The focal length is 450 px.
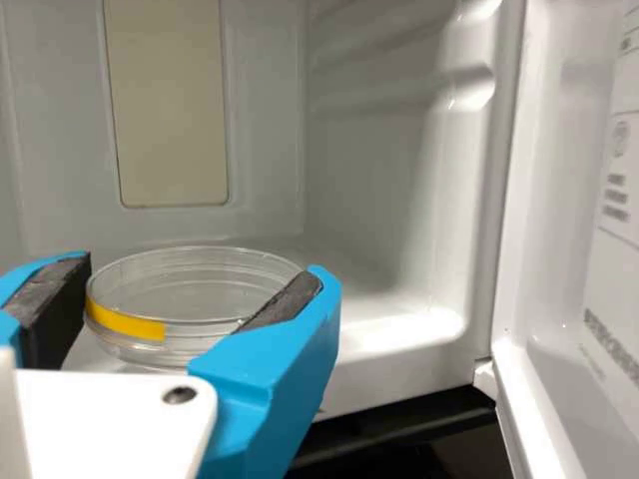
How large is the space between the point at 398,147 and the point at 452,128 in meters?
0.050

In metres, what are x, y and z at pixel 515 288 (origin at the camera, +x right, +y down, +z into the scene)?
(0.096, 0.025, 0.221)

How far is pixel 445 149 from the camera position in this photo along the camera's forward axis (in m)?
0.241

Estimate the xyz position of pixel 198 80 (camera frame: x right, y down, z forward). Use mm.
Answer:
(-96, -126, 359)

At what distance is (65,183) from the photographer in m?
0.351

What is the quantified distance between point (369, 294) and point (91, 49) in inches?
10.64

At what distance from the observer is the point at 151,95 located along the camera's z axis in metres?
0.352

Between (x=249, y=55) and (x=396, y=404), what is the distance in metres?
0.290

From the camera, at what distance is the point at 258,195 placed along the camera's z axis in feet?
1.314

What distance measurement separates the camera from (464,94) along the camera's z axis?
22.7 centimetres

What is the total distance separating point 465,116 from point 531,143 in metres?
0.035

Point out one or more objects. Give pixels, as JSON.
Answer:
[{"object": "yellow strip", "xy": [125, 321]}, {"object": "petri dish", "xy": [205, 284]}]

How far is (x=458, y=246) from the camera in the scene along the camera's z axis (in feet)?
0.784

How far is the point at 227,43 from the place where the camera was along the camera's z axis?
0.364 metres

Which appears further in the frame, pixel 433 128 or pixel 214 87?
pixel 214 87

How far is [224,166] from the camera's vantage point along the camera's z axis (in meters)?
0.384

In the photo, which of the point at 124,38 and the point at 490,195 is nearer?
the point at 490,195
